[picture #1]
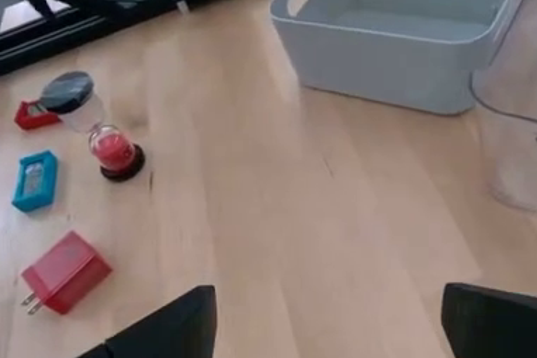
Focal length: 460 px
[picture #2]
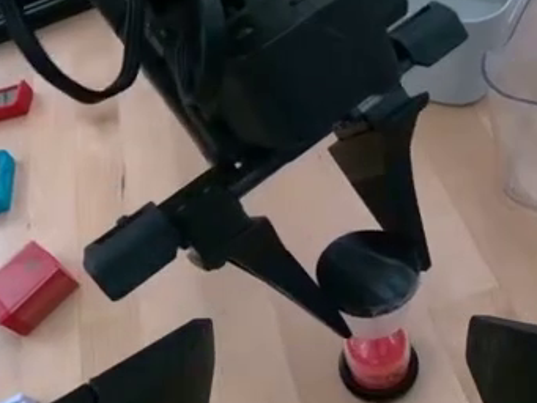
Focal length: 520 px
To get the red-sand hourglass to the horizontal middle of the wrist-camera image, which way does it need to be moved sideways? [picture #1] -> right
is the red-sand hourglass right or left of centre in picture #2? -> right
